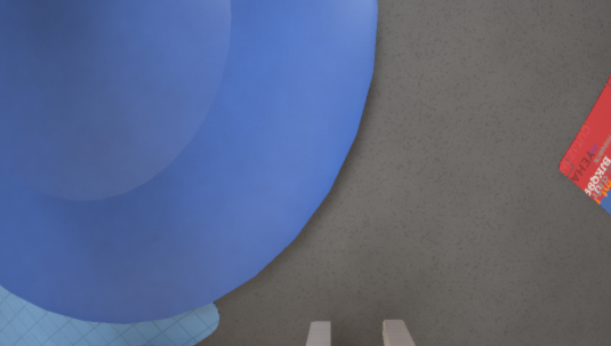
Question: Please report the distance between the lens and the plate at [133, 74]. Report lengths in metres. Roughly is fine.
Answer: Somewhere near 0.17 metres.

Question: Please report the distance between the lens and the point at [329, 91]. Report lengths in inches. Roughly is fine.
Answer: Depth: 6 inches.

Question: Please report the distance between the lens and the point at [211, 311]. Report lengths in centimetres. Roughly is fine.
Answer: The depth is 19 centimetres.

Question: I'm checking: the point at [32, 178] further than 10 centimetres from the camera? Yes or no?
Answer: Yes

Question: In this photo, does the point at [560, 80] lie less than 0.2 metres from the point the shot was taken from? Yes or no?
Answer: Yes

